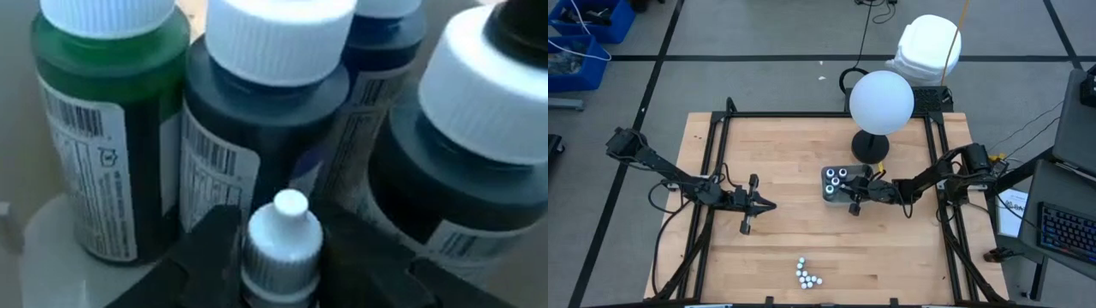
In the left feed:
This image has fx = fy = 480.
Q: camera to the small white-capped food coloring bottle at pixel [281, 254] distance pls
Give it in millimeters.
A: 88
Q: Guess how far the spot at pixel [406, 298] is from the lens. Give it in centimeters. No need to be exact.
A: 7
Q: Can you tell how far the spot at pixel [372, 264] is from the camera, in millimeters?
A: 75
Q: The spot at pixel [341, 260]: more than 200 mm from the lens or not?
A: Nope.
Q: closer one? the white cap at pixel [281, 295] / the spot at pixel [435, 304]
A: spot at pixel [435, 304]
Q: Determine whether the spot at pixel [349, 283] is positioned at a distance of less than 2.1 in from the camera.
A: Nope.
